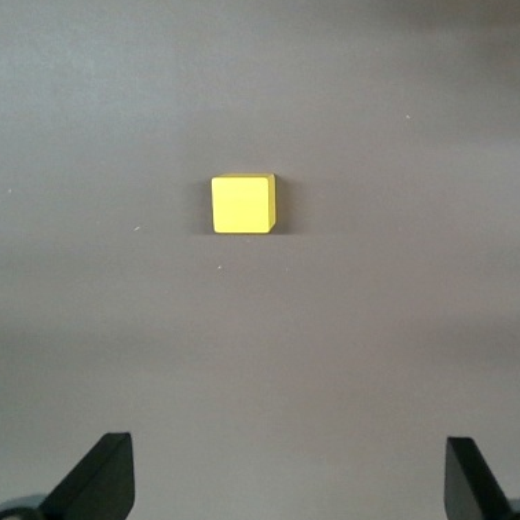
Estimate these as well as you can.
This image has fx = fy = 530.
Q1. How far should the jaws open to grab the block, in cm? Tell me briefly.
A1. About 5.7 centimetres, judging by the image.

